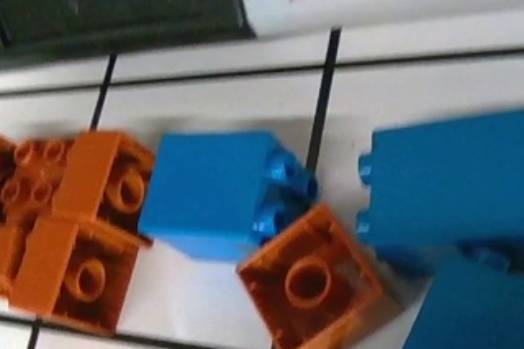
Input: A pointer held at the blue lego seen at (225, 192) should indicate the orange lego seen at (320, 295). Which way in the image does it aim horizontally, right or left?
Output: right
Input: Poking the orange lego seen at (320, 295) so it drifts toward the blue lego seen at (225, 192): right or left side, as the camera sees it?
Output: right
